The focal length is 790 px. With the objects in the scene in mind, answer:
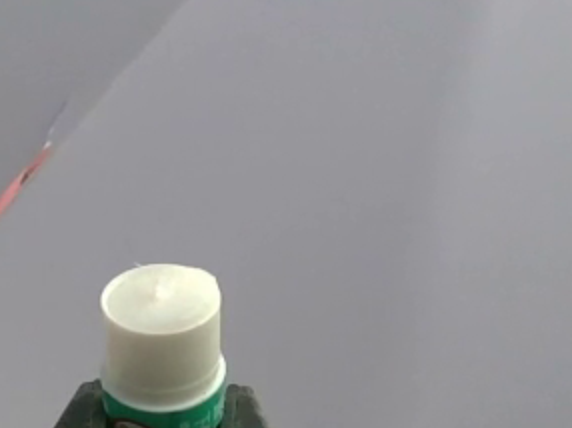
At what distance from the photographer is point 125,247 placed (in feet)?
2.938

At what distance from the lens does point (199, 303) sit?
11.4 cm

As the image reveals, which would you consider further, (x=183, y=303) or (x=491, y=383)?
(x=491, y=383)

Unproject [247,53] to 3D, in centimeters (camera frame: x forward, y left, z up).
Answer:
(91.1, 4.6, 18.0)

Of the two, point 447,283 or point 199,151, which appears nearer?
point 447,283

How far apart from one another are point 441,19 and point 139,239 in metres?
0.404

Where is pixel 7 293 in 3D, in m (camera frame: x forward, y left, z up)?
(0.915, 0.337, -0.094)

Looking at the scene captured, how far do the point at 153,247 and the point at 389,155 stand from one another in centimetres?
27.9

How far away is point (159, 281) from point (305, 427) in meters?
0.731

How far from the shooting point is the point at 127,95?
36.73 inches

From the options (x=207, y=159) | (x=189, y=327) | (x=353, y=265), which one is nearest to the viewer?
(x=189, y=327)

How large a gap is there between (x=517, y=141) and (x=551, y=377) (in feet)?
0.784

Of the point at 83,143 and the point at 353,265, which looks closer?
the point at 353,265

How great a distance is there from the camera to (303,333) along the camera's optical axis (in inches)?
32.89

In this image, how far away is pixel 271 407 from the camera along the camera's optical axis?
82.6cm

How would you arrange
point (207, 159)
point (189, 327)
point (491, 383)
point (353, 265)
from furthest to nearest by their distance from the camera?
point (207, 159) → point (353, 265) → point (491, 383) → point (189, 327)

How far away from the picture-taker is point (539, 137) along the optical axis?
32.58 inches

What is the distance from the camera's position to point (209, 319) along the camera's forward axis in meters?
0.113

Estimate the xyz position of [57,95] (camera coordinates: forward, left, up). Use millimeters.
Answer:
(909, 267, 138)

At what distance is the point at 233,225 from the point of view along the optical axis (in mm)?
875

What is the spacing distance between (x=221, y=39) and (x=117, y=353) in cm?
83.8

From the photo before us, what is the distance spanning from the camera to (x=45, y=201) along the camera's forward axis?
0.929 m

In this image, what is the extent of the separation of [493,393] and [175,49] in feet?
1.705
